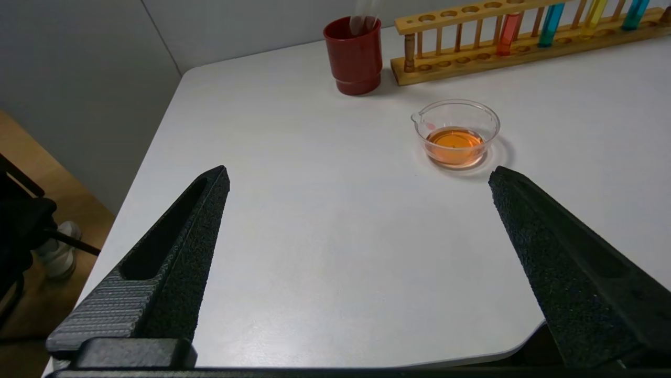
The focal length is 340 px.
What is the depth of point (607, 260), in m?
0.078
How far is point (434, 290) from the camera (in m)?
0.286
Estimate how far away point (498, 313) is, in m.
0.264
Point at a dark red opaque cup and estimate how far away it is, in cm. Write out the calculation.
Location: (355, 53)
Edge pixels: (328, 56), (380, 54)
Apparent size = √((380 - 328)² + (56 - 54)²) = 52 px
True size ≈ 7.4 cm
Depth = focal length × true size / apparent size = 340 × 7.4 / 52 = 48.4 cm
